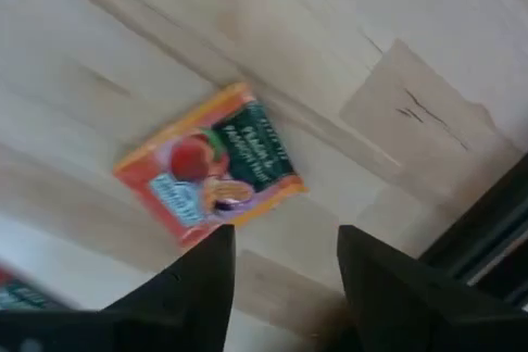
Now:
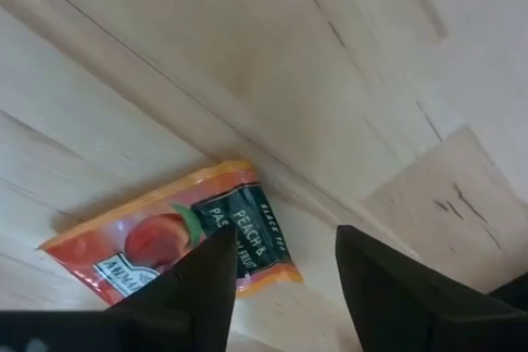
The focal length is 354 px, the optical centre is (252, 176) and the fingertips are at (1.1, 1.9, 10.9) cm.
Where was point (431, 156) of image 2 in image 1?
[381, 69]
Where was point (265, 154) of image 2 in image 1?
[258, 81]
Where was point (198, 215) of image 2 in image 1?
[217, 132]
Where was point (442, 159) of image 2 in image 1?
[390, 70]
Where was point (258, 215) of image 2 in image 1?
[261, 130]
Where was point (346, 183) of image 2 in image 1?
[321, 97]
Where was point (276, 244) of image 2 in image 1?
[279, 156]
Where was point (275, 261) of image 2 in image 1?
[282, 174]
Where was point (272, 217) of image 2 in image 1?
[271, 130]
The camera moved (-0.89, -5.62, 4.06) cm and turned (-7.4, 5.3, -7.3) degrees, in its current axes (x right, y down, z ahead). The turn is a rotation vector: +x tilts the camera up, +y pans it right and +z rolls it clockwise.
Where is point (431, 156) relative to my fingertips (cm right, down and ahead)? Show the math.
Match in image 1: (381, 69)
Lens distortion: small
With the camera's turn undone = (381, 69) rotated by (7.4, -5.3, 7.3) degrees = (365, 37)
Shift in y = 37 - 156 = -119 px
Pixels from centre = 37 - 176 = -139 px
Depth = (focal length × move down - pixels from centre × move ahead) / shift = (354 × (-5.62) - (-139) × 4.06) / (-119) = (-1989.48 - (-564.34)) / (-119) = -1425.14 / (-119) = 12.0 cm
Right of the camera = (x - centre x) × depth / focal length = (431 - 252) × 12.0 / 354 = 6.1 cm
Down from the camera = (y - centre y) × depth / focal length = (156 - 176) × 12.0 / 354 = -0.7 cm
From the fingertips = (right, down, depth) - fingertips = (6.1, -0.7, 12.0) - (1.1, 1.9, 10.9) = (5.0, -2.6, 1.1) cm
If I closed now, would that point be between the fingertips? no
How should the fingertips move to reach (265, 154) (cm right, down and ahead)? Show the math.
Match in image 1: (258, 81)
Lens distortion: small
With the camera's turn undone = (258, 81) rotated by (7.4, -5.3, 7.3) degrees = (240, 29)
Shift in y = 29 - 154 = -125 px
Pixels from centre = 29 - 176 = -147 px
Depth = (focal length × move down - pixels from centre × move ahead) / shift = (354 × (-5.62) - (-147) × 4.06) / (-125) = (-1989.48 - (-596.82)) / (-125) = -1392.66 / (-125) = 11.1 cm
Right of the camera = (x - centre x) × depth / focal length = (265 - 252) × 11.1 / 354 = 0.4 cm
Down from the camera = (y - centre y) × depth / focal length = (154 - 176) × 11.1 / 354 = -0.7 cm
From the fingertips = (right, down, depth) - fingertips = (0.4, -0.7, 11.1) - (1.1, 1.9, 10.9) = (-0.7, -2.6, 0.2) cm
If I closed now, would that point be between the fingertips? no
